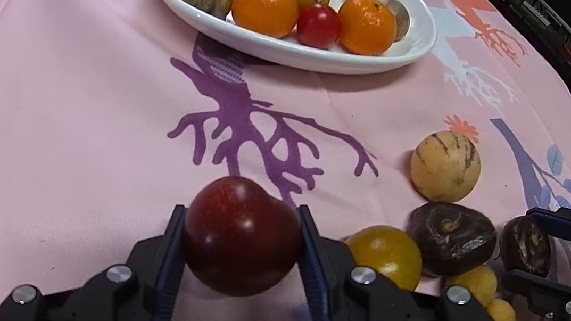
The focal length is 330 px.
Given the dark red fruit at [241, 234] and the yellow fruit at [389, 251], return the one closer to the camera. Should be the dark red fruit.
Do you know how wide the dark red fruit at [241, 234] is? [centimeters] Best guess: 3.8 centimeters.
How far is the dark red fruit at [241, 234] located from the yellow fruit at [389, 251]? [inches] Estimated: 2.5 inches.
